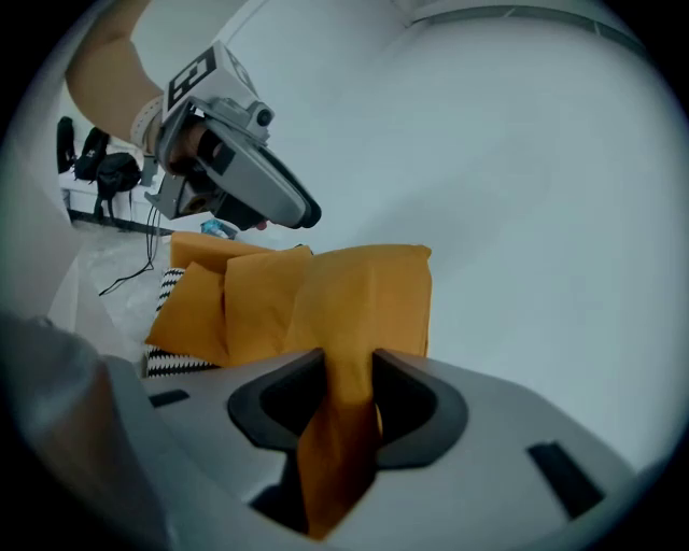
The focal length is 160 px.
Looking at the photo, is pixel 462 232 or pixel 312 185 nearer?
pixel 462 232

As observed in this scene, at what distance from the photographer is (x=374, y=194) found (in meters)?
0.613

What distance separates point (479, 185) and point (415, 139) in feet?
1.088

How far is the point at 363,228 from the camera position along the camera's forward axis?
24.77 inches

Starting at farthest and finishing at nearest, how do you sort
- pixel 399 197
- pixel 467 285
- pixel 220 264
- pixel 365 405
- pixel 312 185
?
1. pixel 312 185
2. pixel 220 264
3. pixel 399 197
4. pixel 467 285
5. pixel 365 405

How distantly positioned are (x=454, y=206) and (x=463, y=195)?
0.133ft

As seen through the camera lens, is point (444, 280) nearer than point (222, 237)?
Yes

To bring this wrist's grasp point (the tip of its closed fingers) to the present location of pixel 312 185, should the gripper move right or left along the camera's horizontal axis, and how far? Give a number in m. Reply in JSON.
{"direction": "left", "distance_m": 0.234}

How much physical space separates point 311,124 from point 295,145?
0.193 meters

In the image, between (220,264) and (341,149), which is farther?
(341,149)

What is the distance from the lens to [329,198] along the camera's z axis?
82.5 centimetres

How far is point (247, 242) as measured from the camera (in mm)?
1249

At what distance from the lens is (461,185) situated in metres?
0.381

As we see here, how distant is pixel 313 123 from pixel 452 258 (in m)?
1.249

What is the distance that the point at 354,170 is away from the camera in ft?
2.358

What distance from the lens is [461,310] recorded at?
0.354 metres

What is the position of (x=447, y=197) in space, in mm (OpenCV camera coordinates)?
(285, -218, 410)

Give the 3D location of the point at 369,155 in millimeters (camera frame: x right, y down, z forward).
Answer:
(95, -541, 661)

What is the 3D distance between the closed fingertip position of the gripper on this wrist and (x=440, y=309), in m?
0.380

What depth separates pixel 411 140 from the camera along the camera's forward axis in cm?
51.0

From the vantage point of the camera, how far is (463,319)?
1.137ft

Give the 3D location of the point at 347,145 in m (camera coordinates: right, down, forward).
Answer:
(-0.012, -0.720, 0.796)

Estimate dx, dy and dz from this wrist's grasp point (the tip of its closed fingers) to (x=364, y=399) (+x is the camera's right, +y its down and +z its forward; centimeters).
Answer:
(1.6, 2.4, -2.3)

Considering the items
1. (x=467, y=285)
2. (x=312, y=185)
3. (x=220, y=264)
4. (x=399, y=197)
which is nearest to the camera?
(x=467, y=285)

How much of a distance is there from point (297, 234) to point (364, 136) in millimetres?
702

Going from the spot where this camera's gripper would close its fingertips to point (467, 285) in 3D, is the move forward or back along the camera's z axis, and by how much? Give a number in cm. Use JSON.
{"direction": "forward", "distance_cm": 24.5}

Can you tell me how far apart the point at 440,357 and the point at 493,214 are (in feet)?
1.285
